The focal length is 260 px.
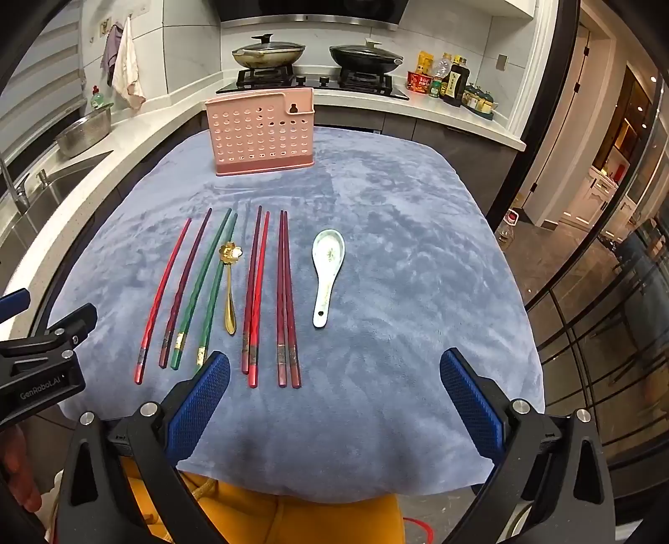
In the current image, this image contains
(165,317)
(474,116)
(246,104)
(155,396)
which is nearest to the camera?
(155,396)

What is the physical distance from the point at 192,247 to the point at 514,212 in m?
1.646

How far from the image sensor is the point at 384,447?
184mm

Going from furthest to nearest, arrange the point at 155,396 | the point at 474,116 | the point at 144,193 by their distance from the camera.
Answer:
the point at 474,116 > the point at 144,193 > the point at 155,396

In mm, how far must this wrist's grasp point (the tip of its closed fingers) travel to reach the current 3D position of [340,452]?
117

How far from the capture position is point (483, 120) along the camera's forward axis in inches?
34.04

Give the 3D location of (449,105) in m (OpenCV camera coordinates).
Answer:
(0.529, -0.823, 0.921)

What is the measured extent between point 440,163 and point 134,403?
0.684 m

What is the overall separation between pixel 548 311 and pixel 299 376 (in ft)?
5.683

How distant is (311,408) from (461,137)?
105.7 cm

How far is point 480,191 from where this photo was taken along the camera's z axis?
3.370 feet

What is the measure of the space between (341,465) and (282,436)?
55mm

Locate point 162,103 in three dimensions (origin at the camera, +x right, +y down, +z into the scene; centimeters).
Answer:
(-65.8, -67.2, 63.3)

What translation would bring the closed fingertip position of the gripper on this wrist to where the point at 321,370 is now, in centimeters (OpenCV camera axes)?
(-1.4, 4.4, 9.7)

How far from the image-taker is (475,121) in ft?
2.643

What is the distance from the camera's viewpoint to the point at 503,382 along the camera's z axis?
220 mm

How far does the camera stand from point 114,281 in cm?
25.5

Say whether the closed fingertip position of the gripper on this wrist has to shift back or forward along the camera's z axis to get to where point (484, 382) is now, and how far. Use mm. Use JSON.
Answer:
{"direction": "back", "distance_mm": 50}

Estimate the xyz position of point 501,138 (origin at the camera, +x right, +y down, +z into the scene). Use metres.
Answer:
(0.683, -0.589, 0.789)

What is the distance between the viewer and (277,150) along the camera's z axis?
40.5cm

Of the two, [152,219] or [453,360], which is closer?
[453,360]

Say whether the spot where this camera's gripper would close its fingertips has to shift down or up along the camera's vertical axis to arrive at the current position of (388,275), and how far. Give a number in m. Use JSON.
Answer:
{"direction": "up", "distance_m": 0.043}

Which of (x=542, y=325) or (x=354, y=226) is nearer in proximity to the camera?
(x=354, y=226)

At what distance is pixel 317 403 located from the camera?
0.207 metres

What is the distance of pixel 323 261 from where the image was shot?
0.298 metres

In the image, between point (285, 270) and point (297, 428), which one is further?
point (285, 270)

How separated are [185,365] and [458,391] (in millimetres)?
237
